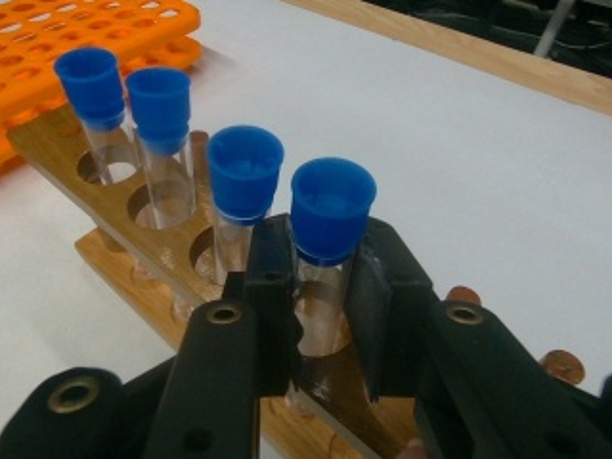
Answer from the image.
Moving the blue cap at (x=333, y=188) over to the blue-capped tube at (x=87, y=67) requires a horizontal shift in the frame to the left.
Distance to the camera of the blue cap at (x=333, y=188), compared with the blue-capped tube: closer.
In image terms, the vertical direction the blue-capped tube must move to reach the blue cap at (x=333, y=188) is down.
